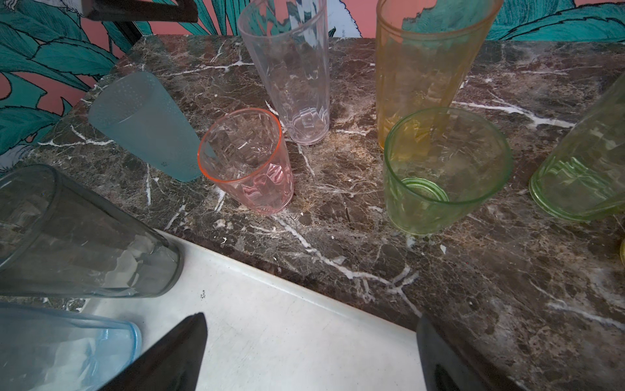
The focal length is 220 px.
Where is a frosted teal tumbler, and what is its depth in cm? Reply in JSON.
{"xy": [135, 113], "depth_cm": 21.7}
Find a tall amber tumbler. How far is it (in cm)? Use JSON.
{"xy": [430, 34], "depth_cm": 14.8}
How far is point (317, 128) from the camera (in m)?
0.287
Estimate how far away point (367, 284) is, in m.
0.216
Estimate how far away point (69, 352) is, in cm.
16.7
